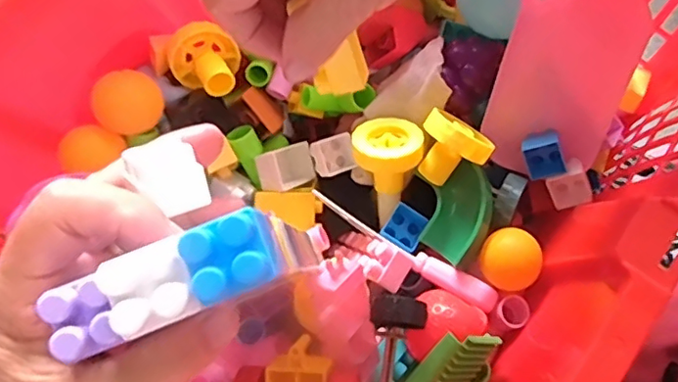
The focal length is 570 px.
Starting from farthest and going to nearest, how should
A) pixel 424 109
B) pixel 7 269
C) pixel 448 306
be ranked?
pixel 424 109, pixel 448 306, pixel 7 269

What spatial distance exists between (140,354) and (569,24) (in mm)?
271

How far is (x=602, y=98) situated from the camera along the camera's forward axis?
1.081 ft

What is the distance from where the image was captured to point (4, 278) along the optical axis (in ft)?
0.640

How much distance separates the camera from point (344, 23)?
0.229 meters

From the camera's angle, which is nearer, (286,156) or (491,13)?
(491,13)

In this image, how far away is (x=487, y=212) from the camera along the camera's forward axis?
0.340 m

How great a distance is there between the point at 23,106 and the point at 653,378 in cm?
41.2

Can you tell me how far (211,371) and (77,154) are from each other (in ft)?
0.494

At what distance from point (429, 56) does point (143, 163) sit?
201 millimetres

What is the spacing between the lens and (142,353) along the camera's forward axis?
0.627 ft

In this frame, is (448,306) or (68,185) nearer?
(68,185)

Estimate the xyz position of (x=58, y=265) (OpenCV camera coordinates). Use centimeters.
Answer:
(-8.9, 2.4, 19.9)

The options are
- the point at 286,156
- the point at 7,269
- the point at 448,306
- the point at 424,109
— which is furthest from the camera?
the point at 286,156

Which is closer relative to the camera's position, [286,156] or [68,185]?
[68,185]

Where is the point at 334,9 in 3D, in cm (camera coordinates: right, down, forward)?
(-0.1, -7.2, 22.5)

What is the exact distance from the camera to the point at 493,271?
0.332 metres

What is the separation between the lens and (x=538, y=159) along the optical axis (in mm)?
352

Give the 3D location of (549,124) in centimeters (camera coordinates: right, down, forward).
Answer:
(13.5, -4.2, 34.7)

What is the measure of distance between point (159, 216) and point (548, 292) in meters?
0.221

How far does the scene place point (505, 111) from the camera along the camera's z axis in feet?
1.150

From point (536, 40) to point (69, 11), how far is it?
0.868 feet

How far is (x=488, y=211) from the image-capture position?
0.340 m
